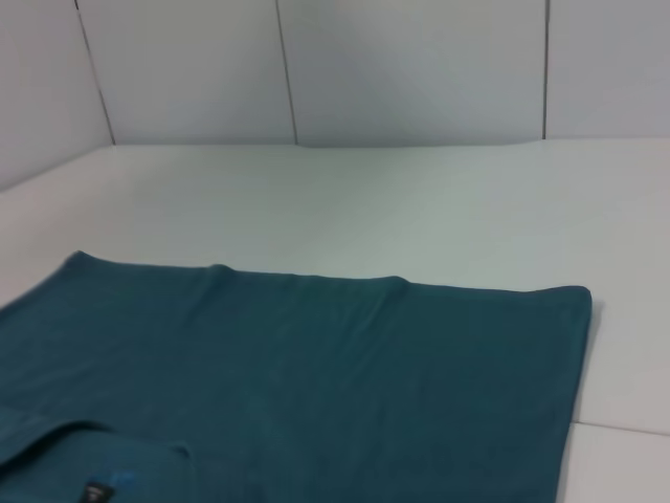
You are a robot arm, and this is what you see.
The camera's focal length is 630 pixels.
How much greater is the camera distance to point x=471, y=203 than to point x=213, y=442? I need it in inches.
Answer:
Around 13.6in.
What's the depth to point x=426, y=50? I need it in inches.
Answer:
Around 36.9in.
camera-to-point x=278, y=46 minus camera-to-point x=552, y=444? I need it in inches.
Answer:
Around 24.9in.
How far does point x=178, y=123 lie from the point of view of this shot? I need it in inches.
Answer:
Around 45.2in.
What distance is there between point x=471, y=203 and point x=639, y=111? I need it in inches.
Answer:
Around 12.4in.
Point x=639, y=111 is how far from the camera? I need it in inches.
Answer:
Around 34.8in.
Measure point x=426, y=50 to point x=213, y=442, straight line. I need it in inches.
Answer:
Around 27.7in.
